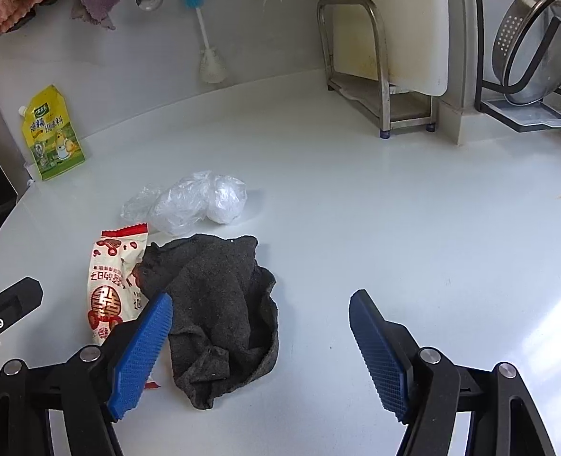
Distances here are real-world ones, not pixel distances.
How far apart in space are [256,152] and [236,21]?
254 millimetres

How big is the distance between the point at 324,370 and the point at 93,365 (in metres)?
0.125

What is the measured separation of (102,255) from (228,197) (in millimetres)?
115

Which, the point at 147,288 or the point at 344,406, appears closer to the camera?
the point at 344,406

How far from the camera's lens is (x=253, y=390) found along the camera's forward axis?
0.485ft

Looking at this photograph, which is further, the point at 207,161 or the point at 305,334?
the point at 207,161

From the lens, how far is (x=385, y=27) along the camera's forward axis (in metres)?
0.234

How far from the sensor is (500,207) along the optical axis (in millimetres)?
215

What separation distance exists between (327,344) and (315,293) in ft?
0.125

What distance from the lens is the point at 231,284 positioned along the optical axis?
16.9 cm

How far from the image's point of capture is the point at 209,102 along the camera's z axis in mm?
472

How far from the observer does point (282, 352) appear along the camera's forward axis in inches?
6.44

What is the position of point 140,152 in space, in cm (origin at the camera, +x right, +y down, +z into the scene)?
(-22.7, -12.5, 42.6)

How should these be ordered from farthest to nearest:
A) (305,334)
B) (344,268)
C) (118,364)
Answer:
(344,268)
(305,334)
(118,364)

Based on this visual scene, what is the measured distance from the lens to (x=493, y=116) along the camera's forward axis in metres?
0.250

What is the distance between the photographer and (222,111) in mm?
483

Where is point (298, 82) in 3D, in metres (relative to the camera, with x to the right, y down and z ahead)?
(0.034, -0.260, 0.474)

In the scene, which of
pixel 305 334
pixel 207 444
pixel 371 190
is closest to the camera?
pixel 207 444

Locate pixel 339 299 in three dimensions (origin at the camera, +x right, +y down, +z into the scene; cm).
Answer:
(3.9, 4.7, 18.5)

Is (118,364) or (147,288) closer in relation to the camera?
(118,364)

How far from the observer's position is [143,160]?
0.398m

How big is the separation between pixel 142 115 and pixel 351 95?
36.3cm

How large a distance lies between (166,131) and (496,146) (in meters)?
0.517
